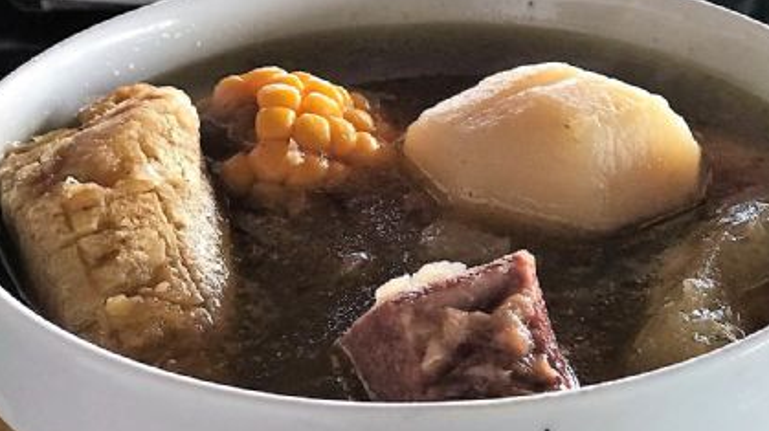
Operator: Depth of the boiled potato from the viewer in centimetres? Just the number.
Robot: 38.3
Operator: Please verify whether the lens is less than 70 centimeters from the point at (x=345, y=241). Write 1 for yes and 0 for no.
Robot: 1
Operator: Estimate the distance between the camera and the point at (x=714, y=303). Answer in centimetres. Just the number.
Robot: 36.3
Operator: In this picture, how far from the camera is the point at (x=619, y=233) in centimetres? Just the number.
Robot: 38.4
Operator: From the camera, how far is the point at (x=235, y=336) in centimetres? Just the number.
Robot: 35.9
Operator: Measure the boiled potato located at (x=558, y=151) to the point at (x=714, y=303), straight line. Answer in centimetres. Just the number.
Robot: 4.2
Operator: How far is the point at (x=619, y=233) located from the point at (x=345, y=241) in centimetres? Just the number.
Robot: 4.9
